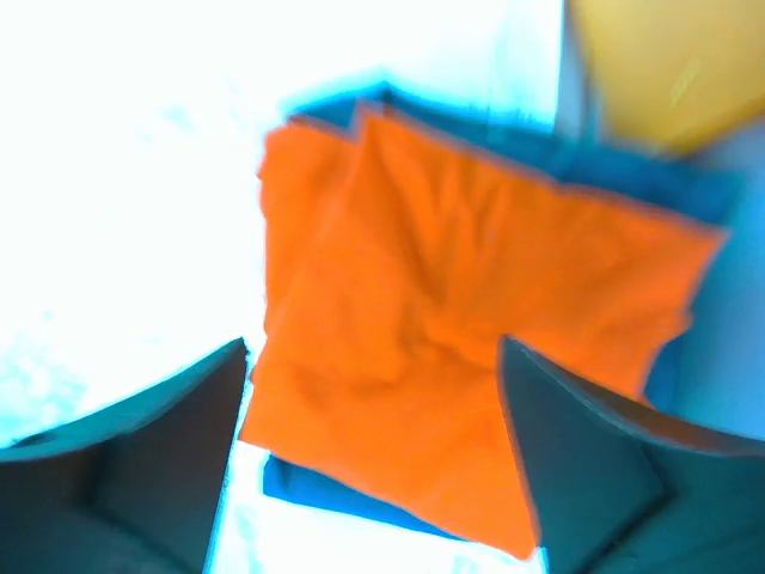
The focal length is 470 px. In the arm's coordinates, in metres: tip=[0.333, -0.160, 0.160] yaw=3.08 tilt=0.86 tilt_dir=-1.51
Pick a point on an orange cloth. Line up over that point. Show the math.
Orange cloth: at (418, 250)
Spot straight below the gripper: (402, 325)
Gap right in the picture ≈ 0.010 m
Gap up in the picture ≈ 0.039 m
Picture right, in the arm's axes = (cos(yaw), sin(yaw)) = (cos(3.08), sin(3.08)) = (-0.998, 0.062)
Picture up, in the arm's axes = (-sin(yaw), cos(yaw)) = (-0.062, -0.998)
Move = gap right × picture right + gap up × picture up = 0.010 × (-0.998, 0.062) + 0.039 × (-0.062, -0.998) = (-0.012, -0.038) m
New position = tip + move = (0.333, -0.160) + (-0.012, -0.038) = (0.321, -0.198) m
Distance to move = √((-0.012)² + (-0.038)²) = 0.040 m
Already lined up (within 0.02 m)? 0.040 ≥ 0.02, so no
